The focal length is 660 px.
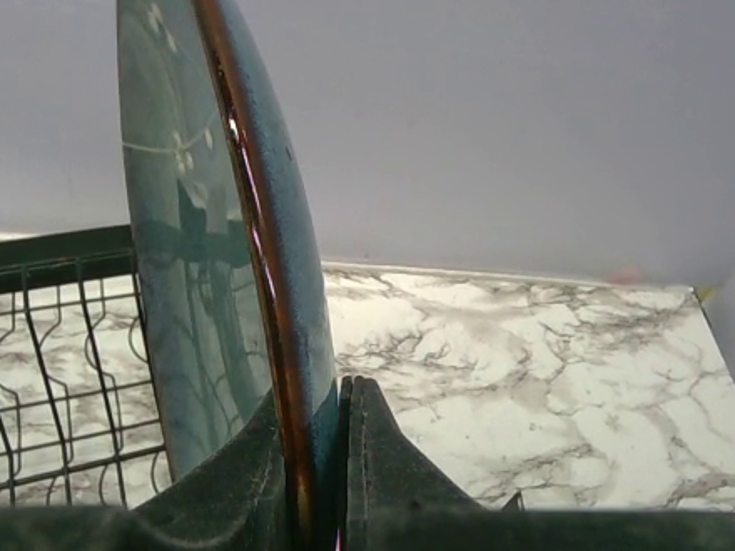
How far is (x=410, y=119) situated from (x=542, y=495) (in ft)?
1.08

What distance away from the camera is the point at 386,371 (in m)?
0.58

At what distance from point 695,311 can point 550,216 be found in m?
0.20

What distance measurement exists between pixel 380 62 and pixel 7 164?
0.33m

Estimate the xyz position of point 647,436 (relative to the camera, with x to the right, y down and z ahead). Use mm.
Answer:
(252, 145, 583)

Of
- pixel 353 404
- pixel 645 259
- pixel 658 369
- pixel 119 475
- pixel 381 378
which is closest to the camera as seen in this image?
pixel 353 404

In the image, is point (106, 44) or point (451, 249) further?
point (451, 249)

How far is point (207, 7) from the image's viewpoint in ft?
0.37

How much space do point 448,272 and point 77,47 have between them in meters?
0.39

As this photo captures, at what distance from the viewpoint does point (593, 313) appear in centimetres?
67.1

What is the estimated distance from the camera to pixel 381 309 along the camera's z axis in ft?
2.07

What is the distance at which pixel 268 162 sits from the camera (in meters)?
0.11

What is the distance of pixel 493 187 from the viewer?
2.002ft

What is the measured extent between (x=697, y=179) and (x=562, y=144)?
144 mm

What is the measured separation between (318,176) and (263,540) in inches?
20.78

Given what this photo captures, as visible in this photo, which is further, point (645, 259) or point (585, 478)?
point (645, 259)

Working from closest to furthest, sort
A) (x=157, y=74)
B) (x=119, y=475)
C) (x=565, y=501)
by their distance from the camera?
1. (x=157, y=74)
2. (x=119, y=475)
3. (x=565, y=501)

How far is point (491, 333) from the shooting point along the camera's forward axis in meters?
0.63

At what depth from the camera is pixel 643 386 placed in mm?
619

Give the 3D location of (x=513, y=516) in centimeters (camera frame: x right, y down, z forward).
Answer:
(0.8, 1.2, 3.3)

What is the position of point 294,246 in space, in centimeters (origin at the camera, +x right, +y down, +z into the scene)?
(-1.2, -0.5, 11.0)

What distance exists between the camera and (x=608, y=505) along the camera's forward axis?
0.53 meters

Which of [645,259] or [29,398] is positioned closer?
[29,398]
